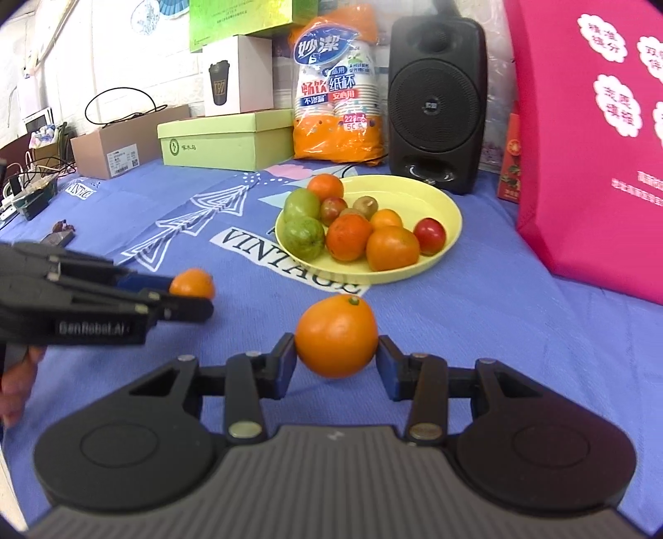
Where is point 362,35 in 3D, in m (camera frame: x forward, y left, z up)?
(0.391, -0.044, 0.370)

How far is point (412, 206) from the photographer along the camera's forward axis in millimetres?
353

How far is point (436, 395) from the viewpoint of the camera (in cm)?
7.0

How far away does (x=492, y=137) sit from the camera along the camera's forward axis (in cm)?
42.9

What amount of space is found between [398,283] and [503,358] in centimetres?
10.4

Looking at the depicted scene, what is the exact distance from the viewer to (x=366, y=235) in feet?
0.858

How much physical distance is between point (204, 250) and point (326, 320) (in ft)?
0.731

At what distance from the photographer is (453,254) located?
274 millimetres

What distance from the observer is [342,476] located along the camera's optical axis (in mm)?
44

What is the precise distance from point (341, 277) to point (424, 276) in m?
0.071

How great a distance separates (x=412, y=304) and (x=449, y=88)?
0.269 meters

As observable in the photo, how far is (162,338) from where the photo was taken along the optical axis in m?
0.207

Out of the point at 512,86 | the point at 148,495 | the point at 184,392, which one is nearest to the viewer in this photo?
the point at 148,495

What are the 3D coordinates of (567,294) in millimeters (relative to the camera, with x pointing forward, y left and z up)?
(219, -209, -26)

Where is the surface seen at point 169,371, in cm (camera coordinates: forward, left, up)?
(7.6, 4.8, -3.0)

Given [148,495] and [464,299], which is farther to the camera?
[464,299]

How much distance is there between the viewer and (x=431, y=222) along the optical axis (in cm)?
26.6

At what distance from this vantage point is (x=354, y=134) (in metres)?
0.440

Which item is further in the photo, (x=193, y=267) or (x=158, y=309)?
(x=193, y=267)

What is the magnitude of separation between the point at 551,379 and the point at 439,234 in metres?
0.155

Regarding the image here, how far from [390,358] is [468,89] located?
1.115 ft

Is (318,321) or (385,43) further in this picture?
(385,43)

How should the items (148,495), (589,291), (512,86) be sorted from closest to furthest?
(148,495), (589,291), (512,86)
